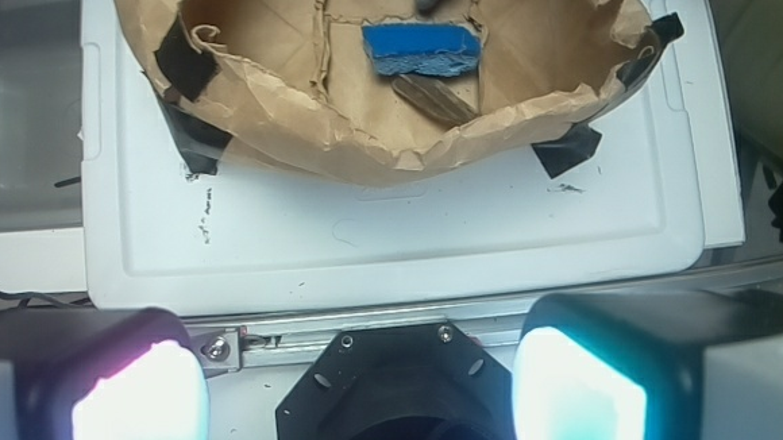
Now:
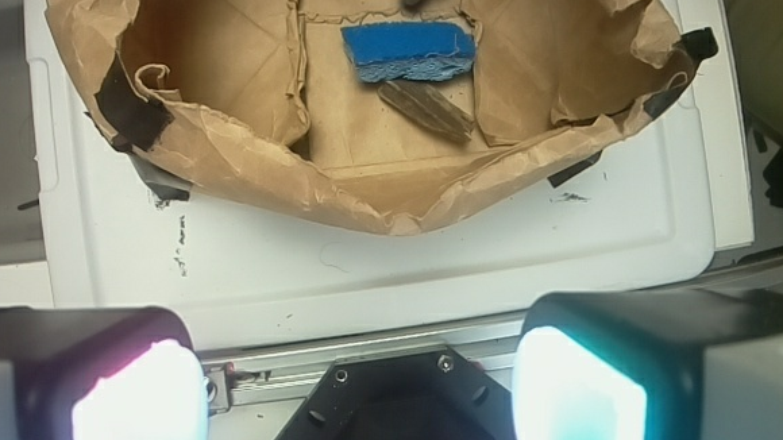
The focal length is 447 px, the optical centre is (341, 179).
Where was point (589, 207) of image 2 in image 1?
[584, 198]
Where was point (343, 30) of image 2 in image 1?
[363, 29]
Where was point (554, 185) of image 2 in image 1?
[551, 175]
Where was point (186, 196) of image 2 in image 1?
[215, 169]
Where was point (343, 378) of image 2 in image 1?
[348, 344]
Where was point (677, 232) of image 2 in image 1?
[667, 226]
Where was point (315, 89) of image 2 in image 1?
[336, 81]
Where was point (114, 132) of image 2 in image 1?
[167, 85]
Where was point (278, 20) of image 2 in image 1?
[306, 19]
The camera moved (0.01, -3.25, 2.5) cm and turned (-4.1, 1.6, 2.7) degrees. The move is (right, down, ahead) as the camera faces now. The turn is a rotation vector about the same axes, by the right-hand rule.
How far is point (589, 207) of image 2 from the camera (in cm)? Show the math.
Match in image 1: (584, 198)
Lens distortion: small
Without the rotation = (584, 198) rotated by (4.1, -1.6, -2.7) degrees = (568, 155)
Shift in y = 155 − 207 = -52 px
Pixels from centre = 155 − 179 = -24 px
Depth = (focal length × move down − pixels from centre × move ahead) ÷ shift = (447 × (-3.25) − (-24) × 2.5) ÷ (-52) = (-1452.75 − (-60)) ÷ (-52) = -1392.75 ÷ (-52) = 26.8 cm
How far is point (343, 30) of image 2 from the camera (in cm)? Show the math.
Match in image 1: (363, 29)
Lens distortion: small
Without the rotation = (363, 29) rotated by (4.1, -1.6, -2.7) degrees = (343, -8)
Shift in y = -8 − 30 = -38 px
Pixels from centre = -8 − 179 = -187 px
Depth = (focal length × move down − pixels from centre × move ahead) ÷ shift = (447 × (-3.25) − (-187) × 2.5) ÷ (-38) = (-1452.75 − (-467.5)) ÷ (-38) = -985.25 ÷ (-38) = 25.9 cm
